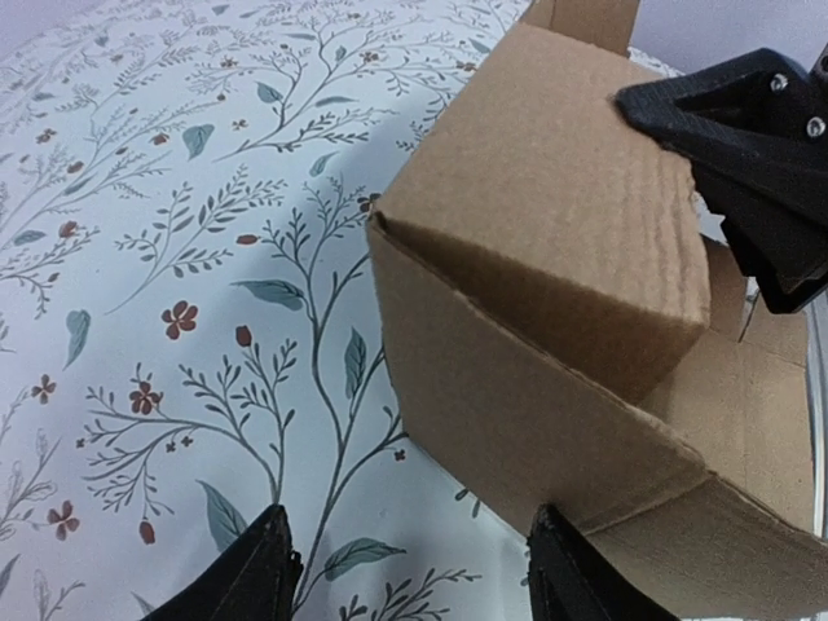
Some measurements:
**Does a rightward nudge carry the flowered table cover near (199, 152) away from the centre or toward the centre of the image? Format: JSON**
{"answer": "toward the centre"}

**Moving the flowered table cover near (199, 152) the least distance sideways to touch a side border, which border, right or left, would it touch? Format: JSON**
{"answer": "left"}

